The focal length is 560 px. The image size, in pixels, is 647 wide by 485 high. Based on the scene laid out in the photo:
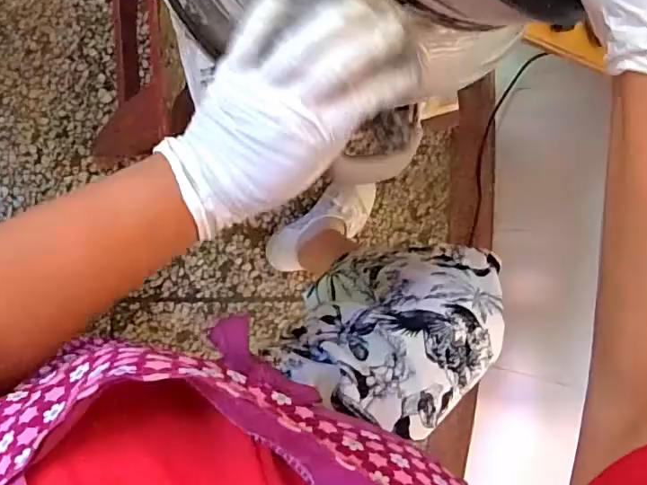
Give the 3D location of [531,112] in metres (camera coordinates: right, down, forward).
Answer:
(0.486, -0.287, 1.189)

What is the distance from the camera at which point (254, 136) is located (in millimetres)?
301

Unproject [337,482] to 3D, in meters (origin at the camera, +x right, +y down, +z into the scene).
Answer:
(0.008, 0.101, 0.219)

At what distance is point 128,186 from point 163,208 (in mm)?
23

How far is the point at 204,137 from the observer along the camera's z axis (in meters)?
0.312

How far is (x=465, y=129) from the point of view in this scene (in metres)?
1.161

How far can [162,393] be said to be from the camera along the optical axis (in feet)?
0.781

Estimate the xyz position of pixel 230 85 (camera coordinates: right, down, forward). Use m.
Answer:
(-0.052, -0.088, 0.300)

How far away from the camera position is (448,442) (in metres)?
1.188

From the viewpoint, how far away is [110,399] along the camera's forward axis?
217 millimetres

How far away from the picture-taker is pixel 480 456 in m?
1.226

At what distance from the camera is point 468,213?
1.169 m

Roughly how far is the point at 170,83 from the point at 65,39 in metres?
0.496

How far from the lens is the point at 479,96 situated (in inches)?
46.99
